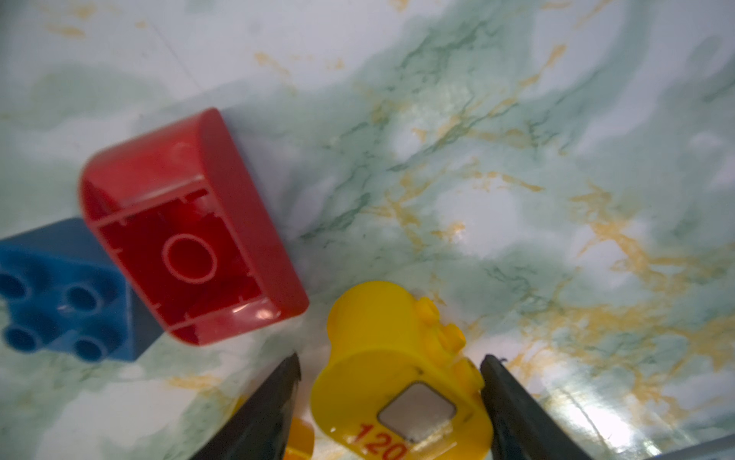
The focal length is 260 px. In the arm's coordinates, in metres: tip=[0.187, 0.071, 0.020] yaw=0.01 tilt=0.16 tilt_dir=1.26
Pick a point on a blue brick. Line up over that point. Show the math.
Blue brick: at (88, 326)
Spot straight below the gripper: (384, 370)
Error right in the picture ≈ -0.084 m
Error up in the picture ≈ 0.029 m
Picture right, in the arm's axes = (cos(yaw), sin(yaw)) = (cos(0.01), sin(0.01)) = (1.000, 0.010)
Picture up, in the arm's axes = (-sin(yaw), cos(yaw)) = (-0.010, 1.000)
Move = error right × picture right + error up × picture up = -0.084 × (1.000, 0.010) + 0.029 × (-0.010, 1.000) = (-0.084, 0.028) m
New position = tip + move = (0.187, 0.071) + (-0.084, 0.028) = (0.103, 0.099) m
Length of the move = √((-0.084)² + 0.028²) = 0.089 m
Already lined up (within 0.02 m)? 0.089 ≥ 0.02, so no
